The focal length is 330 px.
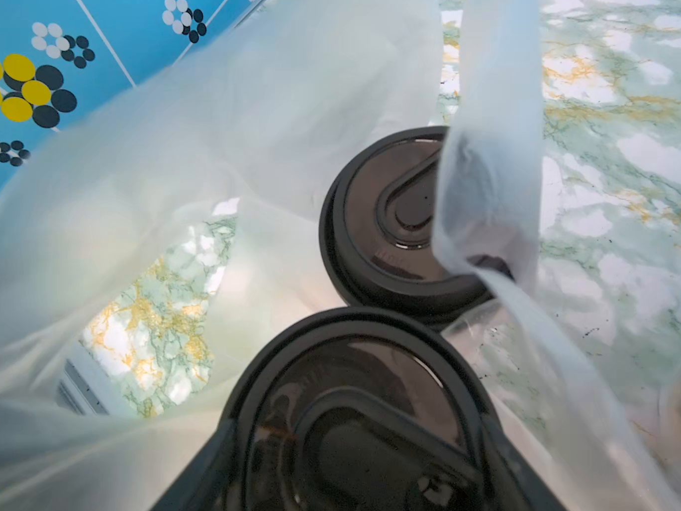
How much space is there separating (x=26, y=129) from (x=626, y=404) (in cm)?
65.9

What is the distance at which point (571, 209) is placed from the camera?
31.1 centimetres

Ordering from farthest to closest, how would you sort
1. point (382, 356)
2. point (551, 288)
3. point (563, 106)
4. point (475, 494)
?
point (563, 106)
point (551, 288)
point (382, 356)
point (475, 494)

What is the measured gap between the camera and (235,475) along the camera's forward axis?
7.8 centimetres

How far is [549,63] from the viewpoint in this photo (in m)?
0.378

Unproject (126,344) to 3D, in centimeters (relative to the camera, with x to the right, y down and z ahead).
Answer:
(-20.3, 7.8, 31.7)

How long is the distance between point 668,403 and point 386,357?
0.278 m

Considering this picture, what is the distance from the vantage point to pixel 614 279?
0.927 ft

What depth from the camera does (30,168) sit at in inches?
13.85

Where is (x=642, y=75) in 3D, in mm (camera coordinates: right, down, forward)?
(324, -180, 352)

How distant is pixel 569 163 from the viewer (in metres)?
0.328

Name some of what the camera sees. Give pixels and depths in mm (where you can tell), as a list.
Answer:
- black-lidded cup (362,448): 89 mm
- clear carrier bag (156,137)

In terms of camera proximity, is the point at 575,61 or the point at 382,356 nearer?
the point at 382,356

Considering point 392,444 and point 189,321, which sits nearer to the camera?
point 392,444

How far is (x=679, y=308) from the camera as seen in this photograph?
0.267m

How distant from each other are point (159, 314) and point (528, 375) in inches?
13.13

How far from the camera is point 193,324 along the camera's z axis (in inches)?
12.55

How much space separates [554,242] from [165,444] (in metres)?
0.367
